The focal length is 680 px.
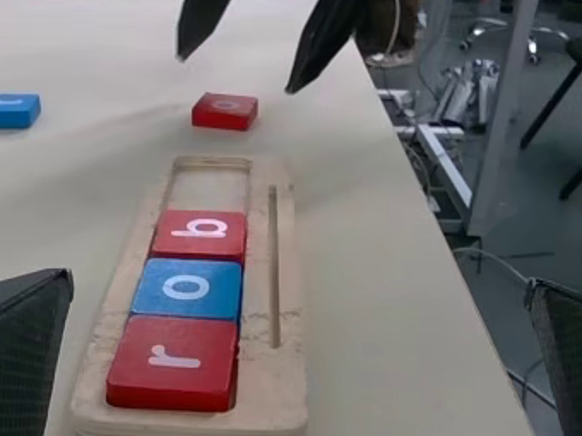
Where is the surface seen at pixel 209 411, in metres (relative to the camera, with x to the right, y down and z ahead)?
(-0.020, 0.049, 0.165)

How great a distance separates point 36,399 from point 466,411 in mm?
138

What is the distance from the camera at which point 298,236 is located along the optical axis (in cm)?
27.6

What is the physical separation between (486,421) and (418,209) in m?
0.132

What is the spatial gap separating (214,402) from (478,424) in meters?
0.074

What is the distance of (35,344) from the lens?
0.276 feet

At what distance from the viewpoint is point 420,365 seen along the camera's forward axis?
0.207m

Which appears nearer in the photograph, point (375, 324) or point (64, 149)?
point (375, 324)

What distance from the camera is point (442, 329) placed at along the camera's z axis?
223 millimetres

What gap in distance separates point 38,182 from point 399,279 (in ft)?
0.553

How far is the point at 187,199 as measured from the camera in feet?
0.913

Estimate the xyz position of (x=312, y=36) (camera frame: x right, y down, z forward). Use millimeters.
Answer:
(10, -88, 332)

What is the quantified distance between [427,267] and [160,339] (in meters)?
0.117

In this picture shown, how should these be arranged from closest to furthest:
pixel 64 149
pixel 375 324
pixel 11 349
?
pixel 11 349
pixel 375 324
pixel 64 149

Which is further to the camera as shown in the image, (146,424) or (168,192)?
(168,192)

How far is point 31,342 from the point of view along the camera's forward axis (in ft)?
0.271

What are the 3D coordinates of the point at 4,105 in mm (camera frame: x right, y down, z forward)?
(-155, -61, 357)

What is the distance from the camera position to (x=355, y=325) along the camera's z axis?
8.82 inches

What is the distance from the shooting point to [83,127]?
367 millimetres

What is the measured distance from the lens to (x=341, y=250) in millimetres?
267

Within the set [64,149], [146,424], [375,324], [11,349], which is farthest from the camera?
[64,149]
